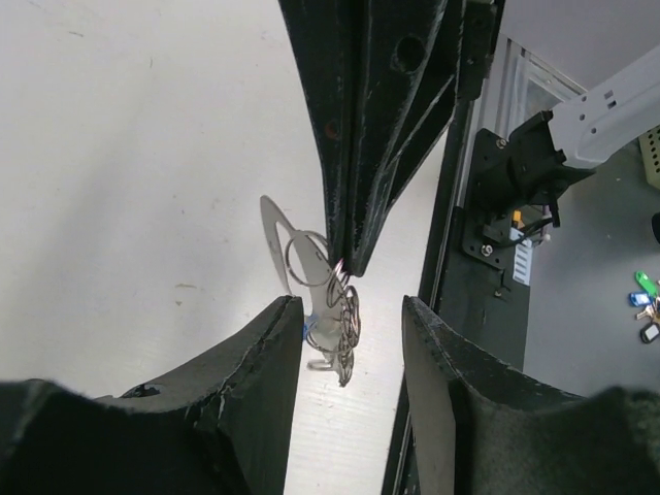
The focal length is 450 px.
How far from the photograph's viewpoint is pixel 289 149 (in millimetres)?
499

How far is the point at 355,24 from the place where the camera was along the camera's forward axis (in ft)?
0.418

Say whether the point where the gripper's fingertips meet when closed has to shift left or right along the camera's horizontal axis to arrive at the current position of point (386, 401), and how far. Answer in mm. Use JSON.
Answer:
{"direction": "right", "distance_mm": 50}

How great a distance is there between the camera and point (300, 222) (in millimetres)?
476

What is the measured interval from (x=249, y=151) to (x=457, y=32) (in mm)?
359

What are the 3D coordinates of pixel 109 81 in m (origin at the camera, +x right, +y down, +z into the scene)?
(-0.213, -0.160, 0.445)

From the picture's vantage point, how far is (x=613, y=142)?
414 millimetres

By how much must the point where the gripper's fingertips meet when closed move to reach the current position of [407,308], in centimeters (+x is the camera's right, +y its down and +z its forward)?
(1.6, -0.2, -1.8)

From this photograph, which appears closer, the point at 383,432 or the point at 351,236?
the point at 351,236

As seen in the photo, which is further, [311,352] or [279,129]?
[279,129]

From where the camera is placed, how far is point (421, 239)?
1.731 ft

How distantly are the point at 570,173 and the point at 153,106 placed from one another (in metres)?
0.431

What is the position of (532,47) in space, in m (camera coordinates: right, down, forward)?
(0.334, -0.329, 0.717)

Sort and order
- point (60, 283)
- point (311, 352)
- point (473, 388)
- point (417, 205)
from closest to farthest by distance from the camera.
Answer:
point (473, 388)
point (60, 283)
point (311, 352)
point (417, 205)

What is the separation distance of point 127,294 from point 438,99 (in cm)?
32.5

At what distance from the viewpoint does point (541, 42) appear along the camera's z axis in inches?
27.77

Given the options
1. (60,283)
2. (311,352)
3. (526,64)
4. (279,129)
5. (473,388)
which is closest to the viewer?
(473,388)

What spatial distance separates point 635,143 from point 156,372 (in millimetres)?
857

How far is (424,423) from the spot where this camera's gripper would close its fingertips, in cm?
5.4

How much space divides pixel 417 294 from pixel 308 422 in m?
0.185

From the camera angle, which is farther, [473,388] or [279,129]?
[279,129]

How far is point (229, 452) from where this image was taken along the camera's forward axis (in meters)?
0.066

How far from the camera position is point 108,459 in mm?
42

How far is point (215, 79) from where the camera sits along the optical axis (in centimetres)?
49.0

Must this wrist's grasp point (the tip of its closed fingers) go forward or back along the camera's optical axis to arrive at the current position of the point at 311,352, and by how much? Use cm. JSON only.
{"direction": "forward", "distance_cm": 28.9}

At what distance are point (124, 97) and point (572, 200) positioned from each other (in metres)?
0.613

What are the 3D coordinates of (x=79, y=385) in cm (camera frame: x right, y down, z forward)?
(-19.6, 10.9, 36.0)
